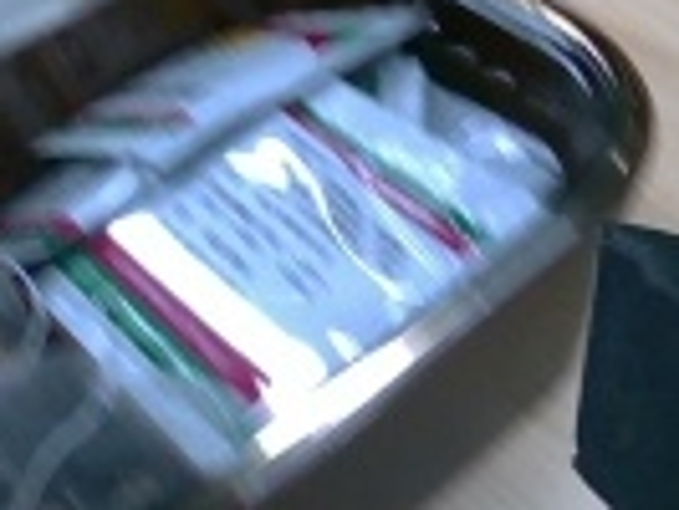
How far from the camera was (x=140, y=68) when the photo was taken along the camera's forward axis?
27.9 centimetres

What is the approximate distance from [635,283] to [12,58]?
189 mm

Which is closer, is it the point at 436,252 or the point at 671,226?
the point at 436,252

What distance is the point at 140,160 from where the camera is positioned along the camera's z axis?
22.6cm

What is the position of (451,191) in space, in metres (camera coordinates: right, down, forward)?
(0.021, -0.013, 0.221)

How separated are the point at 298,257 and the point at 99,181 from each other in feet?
0.152

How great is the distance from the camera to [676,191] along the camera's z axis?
29.9cm

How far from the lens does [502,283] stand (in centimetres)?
19.7

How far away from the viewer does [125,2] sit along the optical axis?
26.6 cm

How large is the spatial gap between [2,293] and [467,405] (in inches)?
3.52

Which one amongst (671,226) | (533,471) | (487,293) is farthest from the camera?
(671,226)

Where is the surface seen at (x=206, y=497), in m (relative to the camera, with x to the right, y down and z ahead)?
(-0.020, 0.037, 0.168)

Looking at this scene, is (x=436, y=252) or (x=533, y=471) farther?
(x=533, y=471)

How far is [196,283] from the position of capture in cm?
21.0

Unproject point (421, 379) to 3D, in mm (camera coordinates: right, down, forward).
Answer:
(13, 21, 189)

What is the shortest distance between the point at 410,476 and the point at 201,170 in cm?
7.2

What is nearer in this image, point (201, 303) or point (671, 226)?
point (201, 303)

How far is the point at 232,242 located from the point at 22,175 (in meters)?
0.068

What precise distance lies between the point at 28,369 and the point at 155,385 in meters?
0.022

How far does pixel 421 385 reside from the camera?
7.49 inches

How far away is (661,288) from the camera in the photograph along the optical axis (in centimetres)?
9.2

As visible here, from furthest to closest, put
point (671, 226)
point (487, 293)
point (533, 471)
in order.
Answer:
point (671, 226)
point (533, 471)
point (487, 293)

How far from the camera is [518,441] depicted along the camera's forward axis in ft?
0.814
